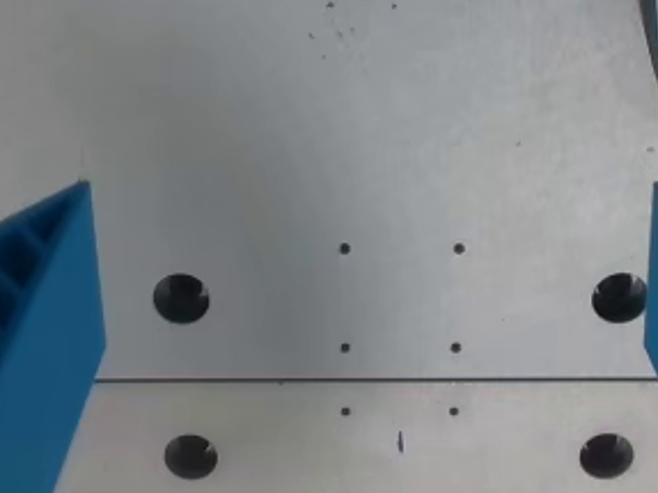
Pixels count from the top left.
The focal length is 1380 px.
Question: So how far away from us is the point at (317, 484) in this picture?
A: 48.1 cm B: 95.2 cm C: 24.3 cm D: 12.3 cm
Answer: A

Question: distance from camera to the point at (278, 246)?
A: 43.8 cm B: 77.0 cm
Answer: A

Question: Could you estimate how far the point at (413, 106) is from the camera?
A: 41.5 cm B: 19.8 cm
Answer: A

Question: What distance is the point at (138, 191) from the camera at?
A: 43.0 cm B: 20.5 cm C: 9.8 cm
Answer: A

